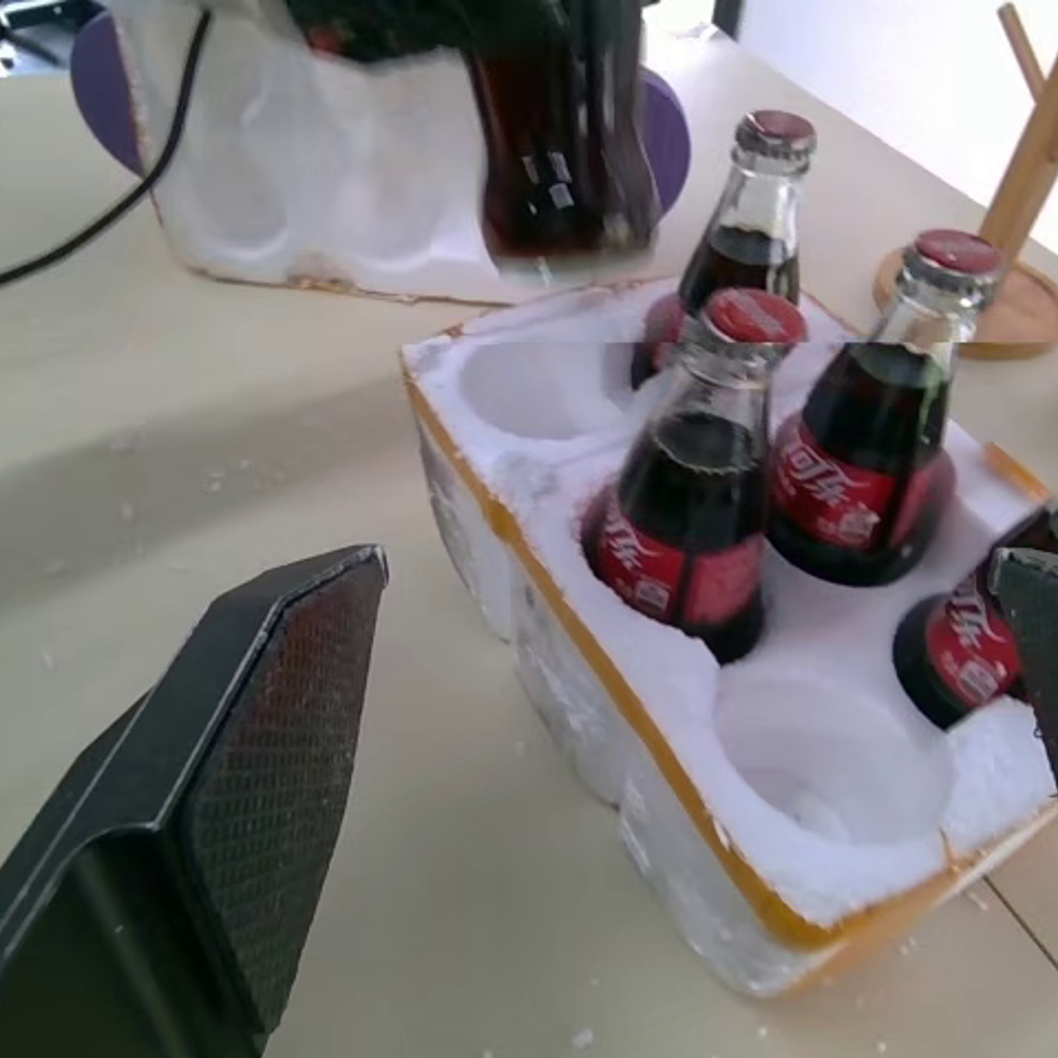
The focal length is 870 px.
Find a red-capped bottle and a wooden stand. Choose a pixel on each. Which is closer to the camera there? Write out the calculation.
Red-capped bottle: at (862, 469), depth: about 27.5 cm
Wooden stand: at (1028, 319), depth: about 54.0 cm
Depths: 27.5 < 54.0
Answer: red-capped bottle
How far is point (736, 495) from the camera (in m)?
0.251
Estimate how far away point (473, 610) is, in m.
0.382
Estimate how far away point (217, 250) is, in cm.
50.7
